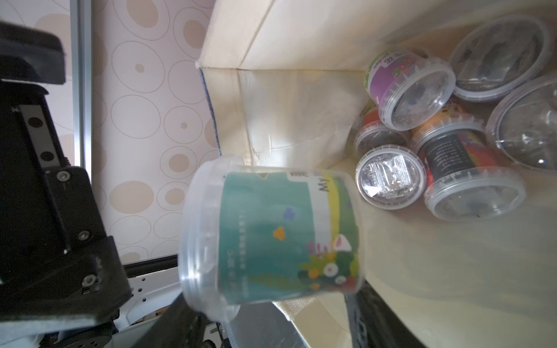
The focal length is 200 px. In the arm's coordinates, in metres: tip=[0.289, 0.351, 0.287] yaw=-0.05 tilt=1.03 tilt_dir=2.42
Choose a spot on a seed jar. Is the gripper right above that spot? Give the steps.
Seed jar: pixel (271, 238)
Going straight down, the gripper lands at: (415, 237)
Offset right in the picture ≈ 0.023 m (measured parallel to the ground, though from here the point appears left of the landing spot)
Offset up in the picture ≈ 0.027 m
Picture right, in the arm's axes = (cos(yaw), sin(yaw)) = (cos(-0.05), sin(-0.05)) = (0.999, -0.050)
Picture up, in the arm's axes = (-sin(yaw), cos(yaw)) = (0.050, 0.999)
Move = offset right × picture right + offset up × picture up = 0.023 × (0.999, -0.050) + 0.027 × (0.050, 0.999) = (0.024, 0.026) m
Goal = tip + move = (0.289, 0.351) + (0.024, 0.026) = (0.313, 0.377) m
Distance to move = √(0.024² + 0.026²) = 0.035 m
Lined up (within 0.02 m)? 0.035 ≥ 0.02, so no
